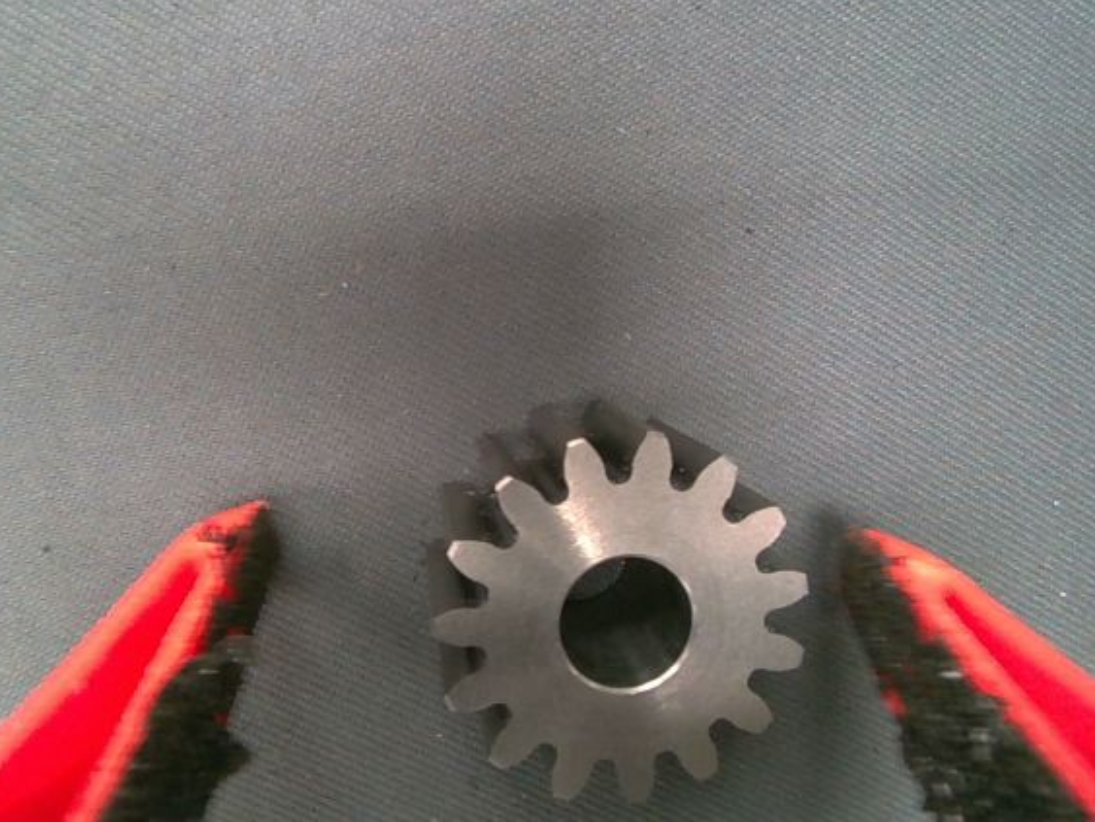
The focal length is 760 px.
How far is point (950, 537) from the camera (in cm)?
11.3
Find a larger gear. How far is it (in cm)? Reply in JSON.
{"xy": [628, 690], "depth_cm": 8.2}
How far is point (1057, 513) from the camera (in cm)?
11.5
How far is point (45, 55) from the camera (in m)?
0.094
